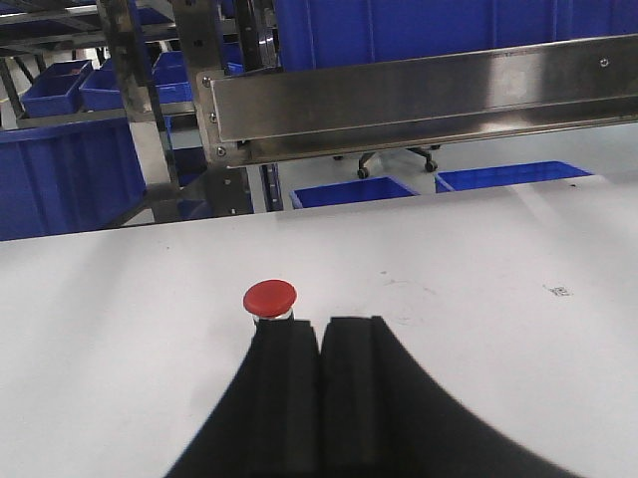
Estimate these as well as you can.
Measured in 3D, the distance from the steel rail at [419, 95] to the red button at [270, 298] is thirty-two centimetres.
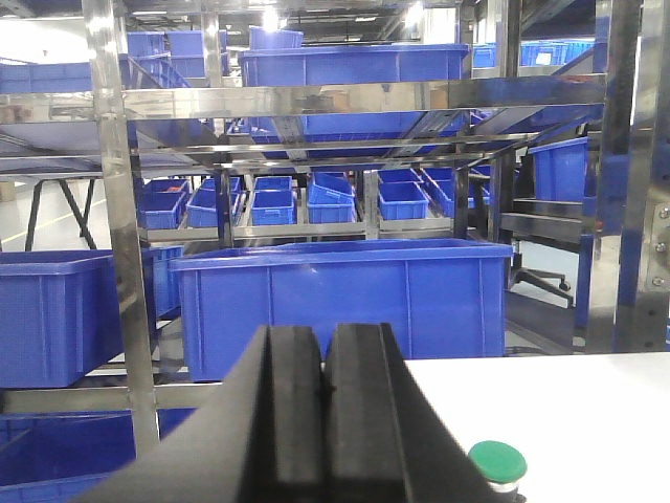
Measured in 3D, the distance from the large blue bin at [340, 299] to the white table at [586, 420] is thirty-one centimetres.
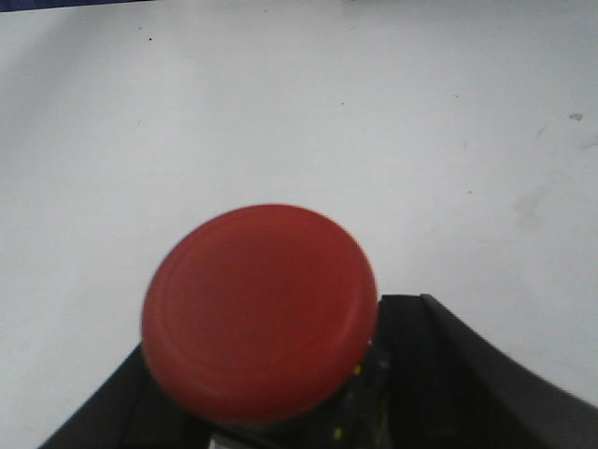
Measured in 3D, the distance from the red button at [259, 312] to the point at [380, 355] is three centimetres.
